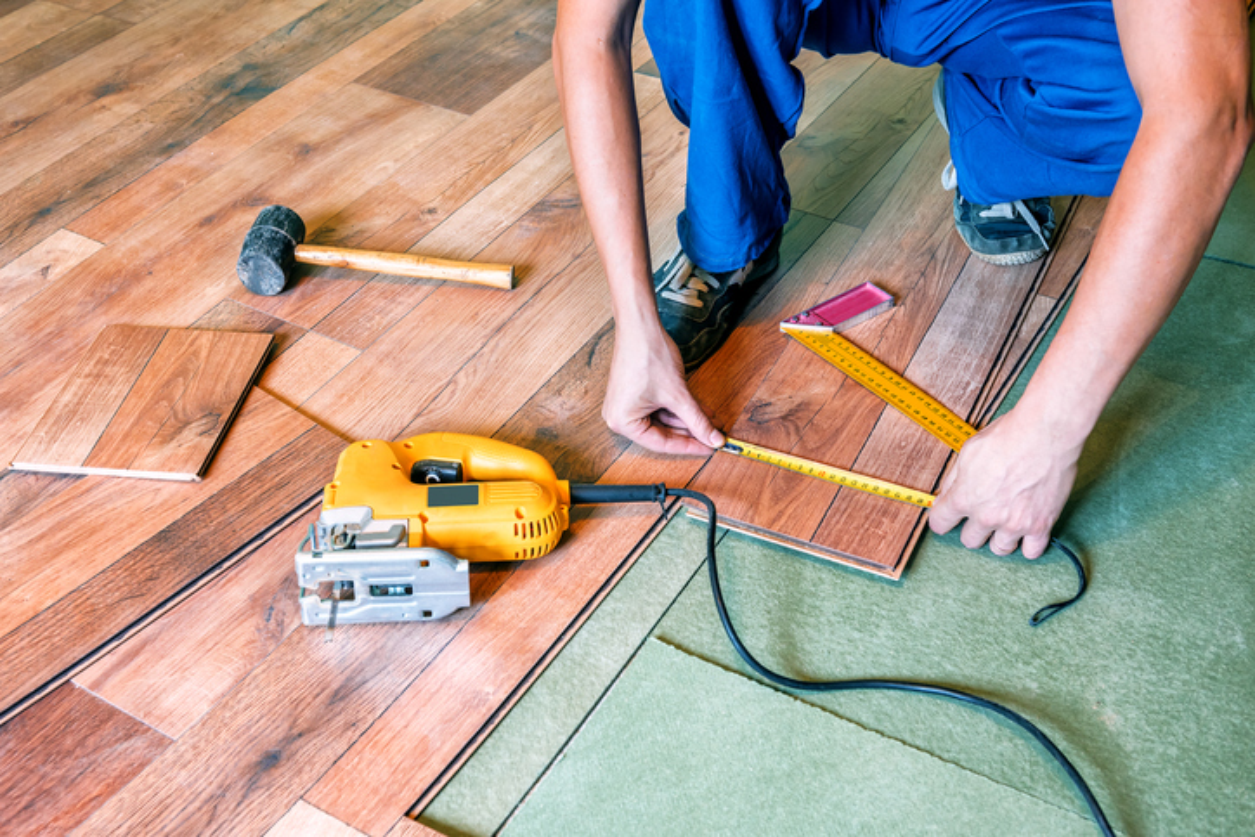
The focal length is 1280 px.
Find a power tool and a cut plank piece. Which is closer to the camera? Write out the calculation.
Power tool: pixel (432, 524), depth: about 102.2 cm
Cut plank piece: pixel (146, 404), depth: about 120.7 cm
Depths: 102.2 < 120.7
Closer: power tool
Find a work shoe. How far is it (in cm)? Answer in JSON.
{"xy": [997, 219], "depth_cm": 136.9}
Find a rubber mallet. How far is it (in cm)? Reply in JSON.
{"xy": [292, 248], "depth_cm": 133.7}
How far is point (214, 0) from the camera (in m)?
1.889
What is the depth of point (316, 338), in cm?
129.8
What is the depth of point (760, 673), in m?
1.012
